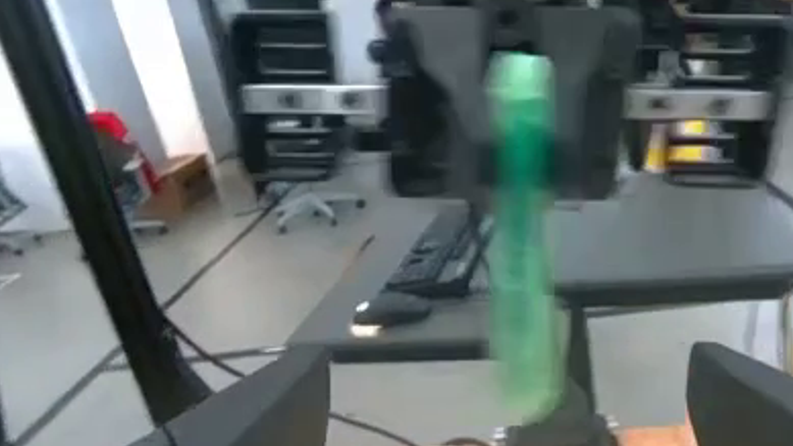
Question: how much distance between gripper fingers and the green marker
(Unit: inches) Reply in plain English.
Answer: 1.7 in, roughly.

